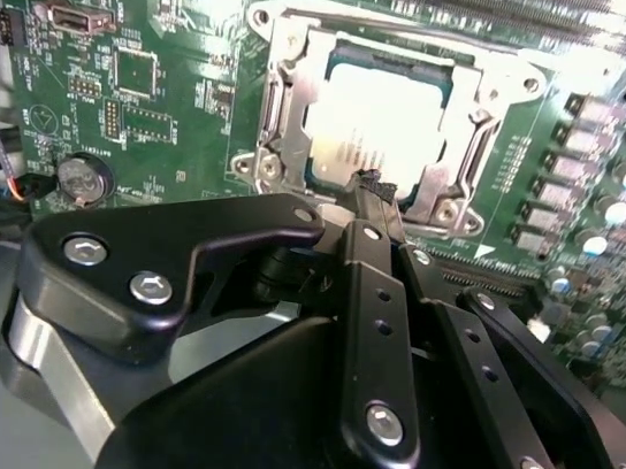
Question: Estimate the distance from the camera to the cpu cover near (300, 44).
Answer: 15.1 cm

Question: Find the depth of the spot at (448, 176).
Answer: 16.3 cm

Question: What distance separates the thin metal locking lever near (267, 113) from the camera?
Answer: 16.4 cm

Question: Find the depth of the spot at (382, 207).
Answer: 14.4 cm

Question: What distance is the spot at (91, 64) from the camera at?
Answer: 17.4 cm

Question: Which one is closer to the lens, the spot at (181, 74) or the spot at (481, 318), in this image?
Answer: The spot at (481, 318)

